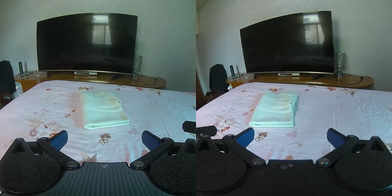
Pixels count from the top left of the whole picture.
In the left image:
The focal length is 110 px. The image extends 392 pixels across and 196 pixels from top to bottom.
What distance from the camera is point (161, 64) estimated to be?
4.419 ft

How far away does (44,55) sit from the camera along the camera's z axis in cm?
124.8

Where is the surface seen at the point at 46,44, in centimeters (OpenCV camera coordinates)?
(-63.9, -65.4, 118.3)

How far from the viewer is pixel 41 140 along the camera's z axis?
0.288 ft

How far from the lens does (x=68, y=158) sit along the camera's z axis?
6.7 centimetres

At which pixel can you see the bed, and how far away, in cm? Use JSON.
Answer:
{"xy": [166, 108], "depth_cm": 56.7}

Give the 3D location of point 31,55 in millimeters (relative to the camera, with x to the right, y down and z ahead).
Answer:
(-1106, -710, 1556)

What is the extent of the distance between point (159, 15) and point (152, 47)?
50.4 centimetres

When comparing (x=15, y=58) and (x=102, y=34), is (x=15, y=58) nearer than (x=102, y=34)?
No

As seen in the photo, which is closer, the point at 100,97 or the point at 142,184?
the point at 142,184

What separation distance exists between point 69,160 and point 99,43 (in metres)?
1.23

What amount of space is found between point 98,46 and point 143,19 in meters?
0.73

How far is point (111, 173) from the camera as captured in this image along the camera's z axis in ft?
0.17

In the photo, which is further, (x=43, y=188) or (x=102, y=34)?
(x=102, y=34)

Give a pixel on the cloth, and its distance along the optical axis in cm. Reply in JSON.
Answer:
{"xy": [103, 111], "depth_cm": 47.8}

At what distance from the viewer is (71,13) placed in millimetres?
1200

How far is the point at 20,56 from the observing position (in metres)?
1.57

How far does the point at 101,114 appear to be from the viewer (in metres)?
0.46

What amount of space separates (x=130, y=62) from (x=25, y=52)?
167.7 cm
